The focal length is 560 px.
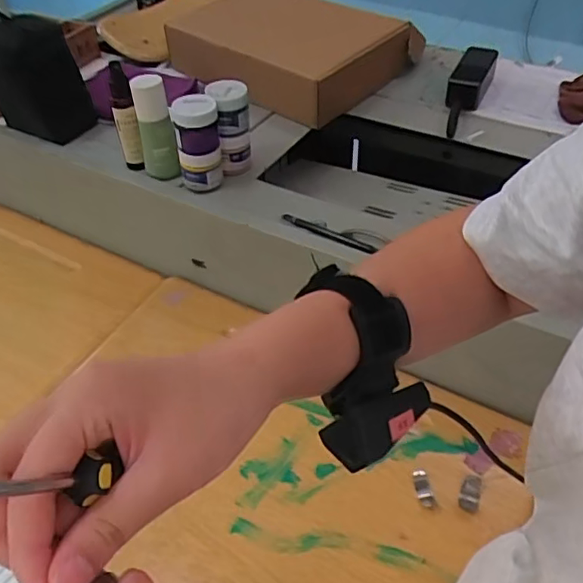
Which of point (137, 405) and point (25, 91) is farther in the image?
point (25, 91)

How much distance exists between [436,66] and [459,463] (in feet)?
2.275

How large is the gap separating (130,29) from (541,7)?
3.942ft

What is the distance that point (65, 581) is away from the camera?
197 millimetres

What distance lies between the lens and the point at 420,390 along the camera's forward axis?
340 millimetres

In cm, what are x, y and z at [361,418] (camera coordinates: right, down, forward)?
(3.7, 6.7, 29.8)

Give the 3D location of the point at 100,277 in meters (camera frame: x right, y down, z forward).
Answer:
(-0.296, -0.022, 0.877)

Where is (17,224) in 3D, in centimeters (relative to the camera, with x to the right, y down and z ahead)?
(-46.5, -11.4, 95.8)

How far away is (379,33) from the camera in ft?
2.886

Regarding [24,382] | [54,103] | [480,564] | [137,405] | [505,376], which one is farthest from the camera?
[54,103]

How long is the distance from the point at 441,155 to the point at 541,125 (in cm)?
15.7

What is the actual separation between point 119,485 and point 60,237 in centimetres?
79.1

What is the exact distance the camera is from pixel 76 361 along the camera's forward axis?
768 mm

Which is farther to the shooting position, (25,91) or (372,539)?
(25,91)

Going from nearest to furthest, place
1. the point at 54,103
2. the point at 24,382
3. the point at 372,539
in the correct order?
the point at 372,539, the point at 24,382, the point at 54,103

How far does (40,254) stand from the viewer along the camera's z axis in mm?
907

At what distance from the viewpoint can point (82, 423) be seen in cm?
20.8

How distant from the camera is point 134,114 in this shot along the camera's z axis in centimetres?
74.5

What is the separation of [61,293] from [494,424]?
633mm

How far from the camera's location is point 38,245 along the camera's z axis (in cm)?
91.6

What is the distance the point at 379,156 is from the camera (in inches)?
42.29

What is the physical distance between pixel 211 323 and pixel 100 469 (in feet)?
1.866

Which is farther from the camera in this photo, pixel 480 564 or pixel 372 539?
pixel 372 539
